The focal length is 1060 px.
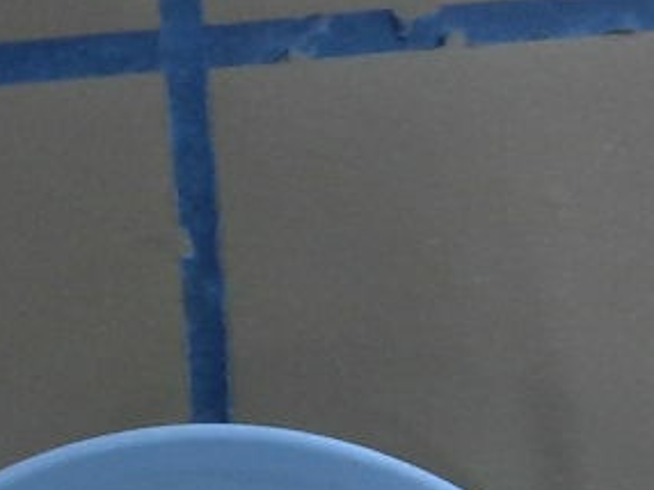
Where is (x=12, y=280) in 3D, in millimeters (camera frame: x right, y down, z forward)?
(-71, 8, 238)

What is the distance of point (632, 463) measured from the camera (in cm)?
23.1

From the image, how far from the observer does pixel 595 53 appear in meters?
0.243

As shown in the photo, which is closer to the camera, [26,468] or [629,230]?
[26,468]

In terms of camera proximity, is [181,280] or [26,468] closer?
[26,468]

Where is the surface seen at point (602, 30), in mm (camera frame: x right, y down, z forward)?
(61, -47, 244)

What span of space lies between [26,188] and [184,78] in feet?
0.143

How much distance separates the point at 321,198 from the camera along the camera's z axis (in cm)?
23.9

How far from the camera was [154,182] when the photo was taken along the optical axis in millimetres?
240

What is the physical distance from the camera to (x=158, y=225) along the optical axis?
0.785ft

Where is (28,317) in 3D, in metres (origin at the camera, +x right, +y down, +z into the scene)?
(-0.067, 0.016, 0.237)

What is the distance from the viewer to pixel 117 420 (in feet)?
0.768

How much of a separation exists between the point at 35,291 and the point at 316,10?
90 millimetres

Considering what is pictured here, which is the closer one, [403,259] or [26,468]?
[26,468]

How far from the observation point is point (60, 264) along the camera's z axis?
238 mm

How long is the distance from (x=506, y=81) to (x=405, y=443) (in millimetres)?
84

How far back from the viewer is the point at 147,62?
244mm

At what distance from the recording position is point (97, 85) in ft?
0.799

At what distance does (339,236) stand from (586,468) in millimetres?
75

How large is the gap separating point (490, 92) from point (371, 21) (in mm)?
31
